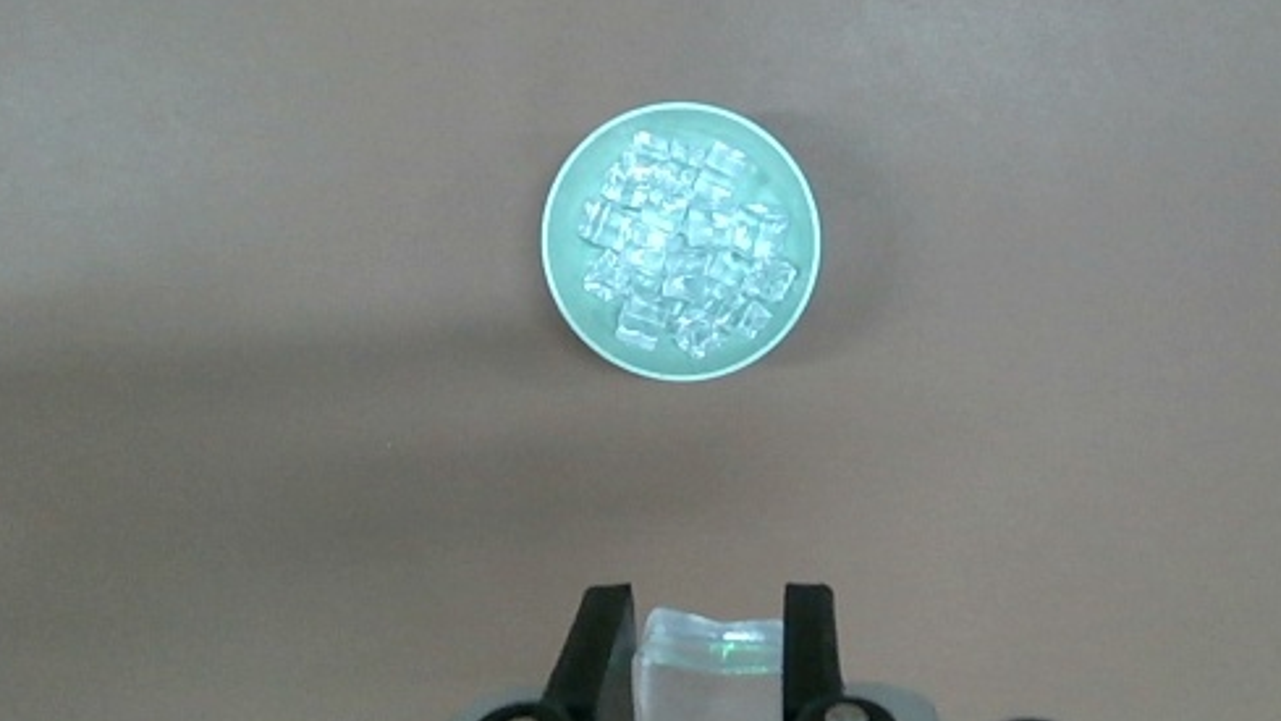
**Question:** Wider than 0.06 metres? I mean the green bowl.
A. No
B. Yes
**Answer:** B

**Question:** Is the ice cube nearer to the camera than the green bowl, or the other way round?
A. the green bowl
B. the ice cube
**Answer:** B

